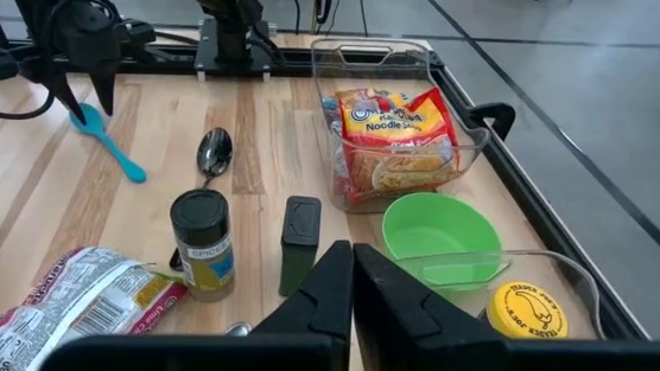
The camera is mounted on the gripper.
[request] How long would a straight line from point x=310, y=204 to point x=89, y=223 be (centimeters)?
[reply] around 24.5 centimeters
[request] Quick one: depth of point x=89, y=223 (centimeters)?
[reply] around 39.9 centimeters
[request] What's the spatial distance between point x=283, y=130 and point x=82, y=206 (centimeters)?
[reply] around 27.1 centimeters
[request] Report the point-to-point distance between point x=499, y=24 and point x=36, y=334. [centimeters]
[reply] around 409.4 centimeters
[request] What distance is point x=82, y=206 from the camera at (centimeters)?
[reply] around 41.4 centimeters
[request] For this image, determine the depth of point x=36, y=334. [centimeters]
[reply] around 27.1 centimeters
